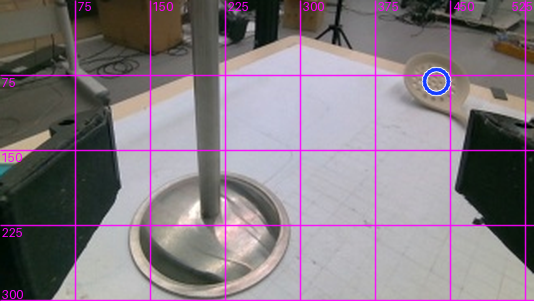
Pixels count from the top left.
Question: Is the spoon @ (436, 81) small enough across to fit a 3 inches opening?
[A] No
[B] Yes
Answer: A

